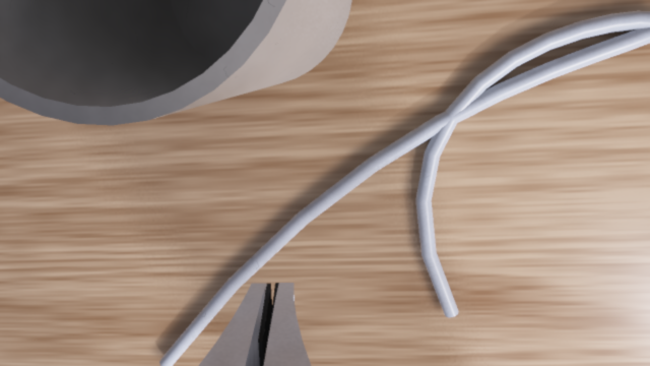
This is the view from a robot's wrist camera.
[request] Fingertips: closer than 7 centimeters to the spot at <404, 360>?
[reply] No
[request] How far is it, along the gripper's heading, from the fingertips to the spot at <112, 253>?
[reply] Approx. 8.7 centimeters
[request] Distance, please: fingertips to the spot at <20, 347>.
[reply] Approx. 18.2 centimeters
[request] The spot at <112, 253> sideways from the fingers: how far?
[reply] 8.0 centimeters left
